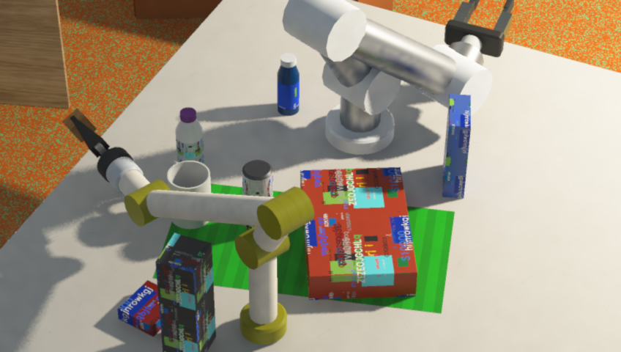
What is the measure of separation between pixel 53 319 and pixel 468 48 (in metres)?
0.936

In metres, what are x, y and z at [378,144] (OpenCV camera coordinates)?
(0.129, -0.059, 2.857)

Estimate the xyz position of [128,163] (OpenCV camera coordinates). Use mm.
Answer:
(-316, -22, 2629)

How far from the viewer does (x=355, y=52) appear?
267.6cm

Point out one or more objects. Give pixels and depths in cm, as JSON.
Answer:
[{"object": "bottle", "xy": [189, 137], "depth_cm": 275.4}]

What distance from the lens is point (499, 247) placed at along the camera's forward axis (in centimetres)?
267.9

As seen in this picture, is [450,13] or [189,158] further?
[450,13]

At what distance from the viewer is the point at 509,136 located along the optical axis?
9.548ft

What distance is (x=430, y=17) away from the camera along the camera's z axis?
167.65 inches

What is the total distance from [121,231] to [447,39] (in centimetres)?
75.1

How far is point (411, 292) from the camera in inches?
101.54

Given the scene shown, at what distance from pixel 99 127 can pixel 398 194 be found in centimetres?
138.1

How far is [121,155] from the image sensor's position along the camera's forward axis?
2645 millimetres

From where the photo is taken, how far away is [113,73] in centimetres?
405.2

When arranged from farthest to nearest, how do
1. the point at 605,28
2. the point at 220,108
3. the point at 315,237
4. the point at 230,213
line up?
the point at 605,28, the point at 220,108, the point at 315,237, the point at 230,213

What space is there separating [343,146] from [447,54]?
260 mm

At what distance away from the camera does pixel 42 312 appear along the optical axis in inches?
100.45

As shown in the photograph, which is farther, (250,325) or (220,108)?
(220,108)
